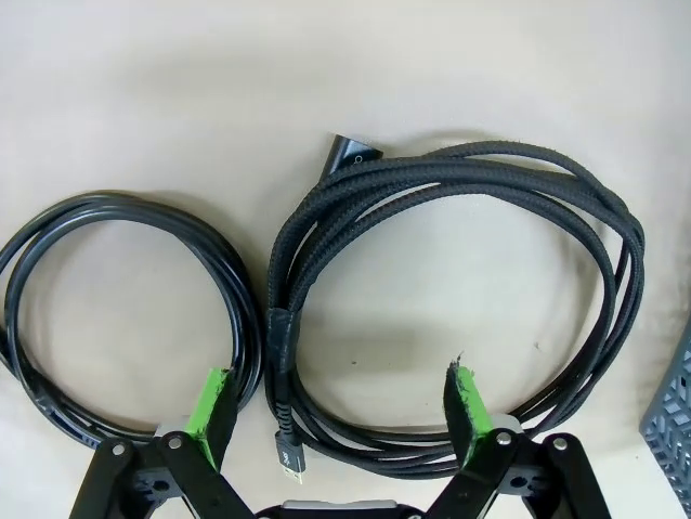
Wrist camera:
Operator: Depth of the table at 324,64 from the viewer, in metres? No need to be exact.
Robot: Around 0.13 metres.
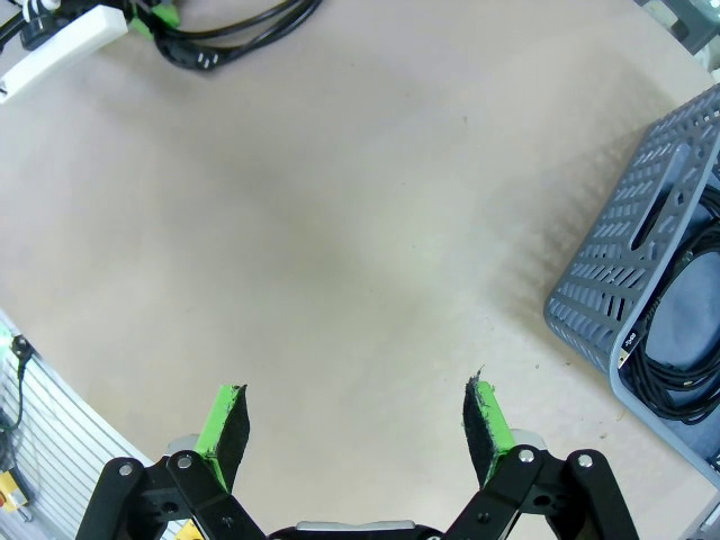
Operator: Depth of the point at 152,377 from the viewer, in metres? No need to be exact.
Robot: Around 0.31 metres.
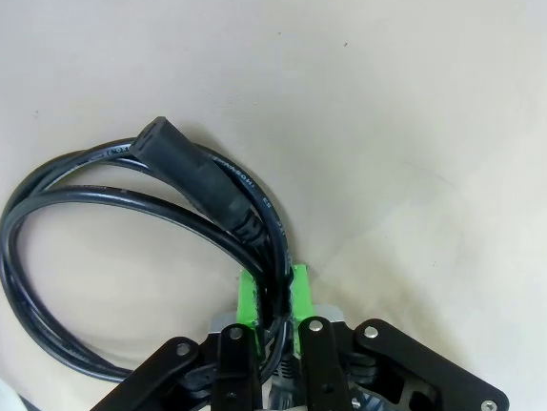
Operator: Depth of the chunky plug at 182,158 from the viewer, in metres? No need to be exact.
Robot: Around 0.11 metres.
